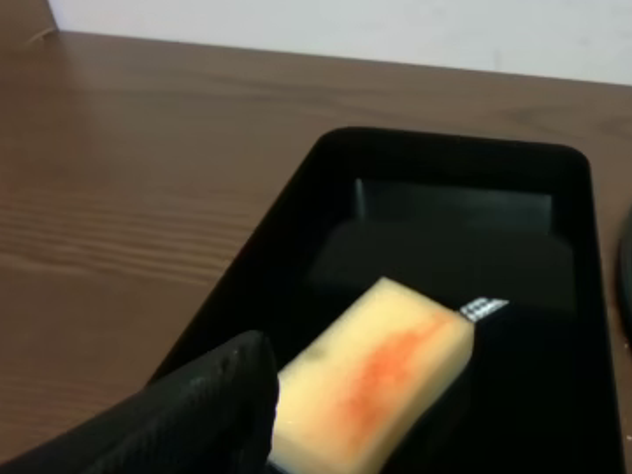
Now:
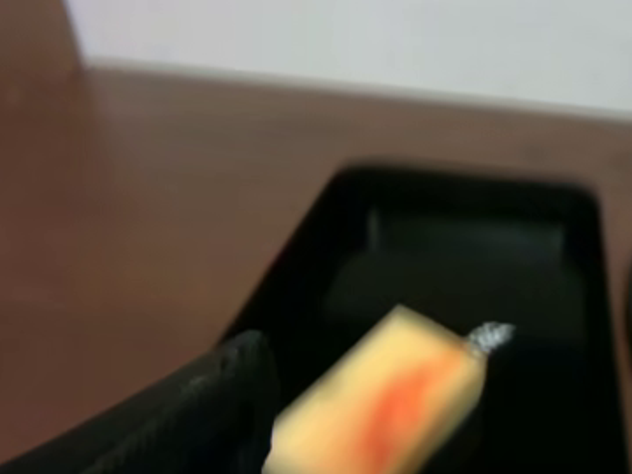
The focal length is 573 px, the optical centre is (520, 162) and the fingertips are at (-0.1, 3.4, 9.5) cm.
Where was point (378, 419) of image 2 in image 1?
[366, 385]
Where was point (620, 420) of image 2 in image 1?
[611, 384]
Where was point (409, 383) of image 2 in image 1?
[398, 348]
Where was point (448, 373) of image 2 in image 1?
[436, 337]
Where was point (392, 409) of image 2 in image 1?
[380, 375]
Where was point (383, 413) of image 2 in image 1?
[371, 379]
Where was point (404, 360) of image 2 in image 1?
[392, 326]
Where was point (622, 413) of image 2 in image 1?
[612, 376]
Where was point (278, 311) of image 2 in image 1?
[264, 282]
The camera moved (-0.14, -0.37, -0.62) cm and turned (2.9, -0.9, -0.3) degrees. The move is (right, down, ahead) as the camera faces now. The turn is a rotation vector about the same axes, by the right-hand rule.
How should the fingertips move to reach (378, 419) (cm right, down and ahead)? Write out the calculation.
Match in image 1: (366, 385)
Lens distortion: small
With the camera's turn undone = (366, 385) rotated by (-2.9, 0.9, 0.3) degrees = (371, 417)
Parallax in x = 371 - 378 = -7 px, too small to triangulate
Estimated depth: about 24.3 cm
Right of the camera = (x - centre x) * depth / focal length = (378 - 520) * 24.3 / 573 = -6.0 cm
Down from the camera = (y - centre y) * depth / focal length = (419 - 162) * 24.3 / 573 = 10.9 cm
Offset = (right, down, depth) - fingertips = (-6.0, 10.9, 24.3) - (-0.1, 3.4, 9.5) = (-5.9, 7.5, 14.8) cm
Would closing now pinch that exact spot? no
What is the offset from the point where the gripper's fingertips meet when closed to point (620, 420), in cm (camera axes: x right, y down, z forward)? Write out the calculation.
Match in image 1: (611, 384)
Lens distortion: small
With the camera's turn undone = (611, 384) rotated by (-2.9, 0.9, 0.3) degrees = (621, 419)
Parallax in x = 621 - 620 = 1 px, too small to triangulate
Estimated depth: about 25.1 cm
Right of the camera = (x - centre x) * depth / focal length = (620 - 520) * 25.1 / 573 = 4.4 cm
Down from the camera = (y - centre y) * depth / focal length = (420 - 162) * 25.1 / 573 = 11.3 cm
Offset = (right, down, depth) - fingertips = (4.4, 11.3, 25.1) - (-0.1, 3.4, 9.5) = (4.5, 7.9, 15.6) cm
Would closing now pinch that exact spot? no
